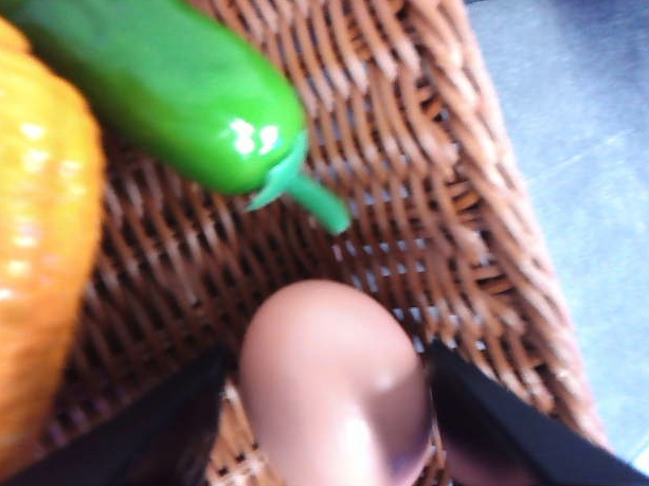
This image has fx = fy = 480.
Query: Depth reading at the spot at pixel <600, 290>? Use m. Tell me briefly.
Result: It's about 0.216 meters away.
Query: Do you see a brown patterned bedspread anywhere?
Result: no
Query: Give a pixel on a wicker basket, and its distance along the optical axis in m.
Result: <427, 145>, 0.107 meters
